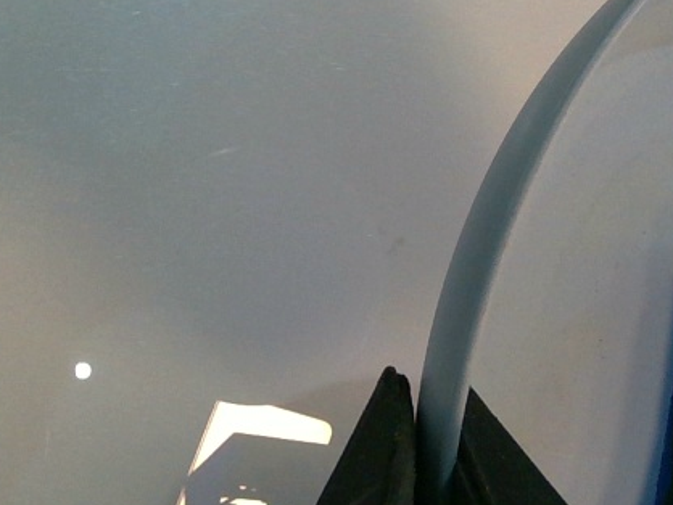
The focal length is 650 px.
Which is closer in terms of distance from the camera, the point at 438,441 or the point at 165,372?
the point at 438,441

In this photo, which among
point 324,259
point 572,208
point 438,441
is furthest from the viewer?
point 324,259

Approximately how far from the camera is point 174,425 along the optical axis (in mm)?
273

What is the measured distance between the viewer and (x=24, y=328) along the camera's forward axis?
0.252 m

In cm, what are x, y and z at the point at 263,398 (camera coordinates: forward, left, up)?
(28.8, 3.2, -6.5)

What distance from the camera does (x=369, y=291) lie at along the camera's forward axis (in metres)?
0.308

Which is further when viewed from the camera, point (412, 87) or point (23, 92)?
point (412, 87)

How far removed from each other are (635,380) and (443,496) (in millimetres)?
74

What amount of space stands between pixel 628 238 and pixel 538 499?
0.077 m

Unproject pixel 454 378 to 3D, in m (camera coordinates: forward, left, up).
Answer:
(0.083, -0.015, -0.016)

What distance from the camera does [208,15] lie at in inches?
11.00

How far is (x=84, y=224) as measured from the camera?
259 mm

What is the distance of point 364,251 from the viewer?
30.7 cm

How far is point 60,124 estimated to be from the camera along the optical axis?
25.4cm

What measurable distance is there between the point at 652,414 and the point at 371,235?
7.27 inches

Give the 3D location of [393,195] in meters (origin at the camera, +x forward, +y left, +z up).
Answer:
(0.314, -0.028, 0.028)

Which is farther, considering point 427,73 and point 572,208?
point 427,73

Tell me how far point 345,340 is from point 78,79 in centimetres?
15.9

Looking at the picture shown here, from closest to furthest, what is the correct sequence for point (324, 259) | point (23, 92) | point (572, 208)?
point (572, 208) → point (23, 92) → point (324, 259)

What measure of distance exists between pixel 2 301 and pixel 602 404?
8.58 inches

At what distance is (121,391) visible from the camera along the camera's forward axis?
26.5cm

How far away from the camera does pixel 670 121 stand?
5.35 inches

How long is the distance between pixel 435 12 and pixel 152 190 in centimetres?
17.3
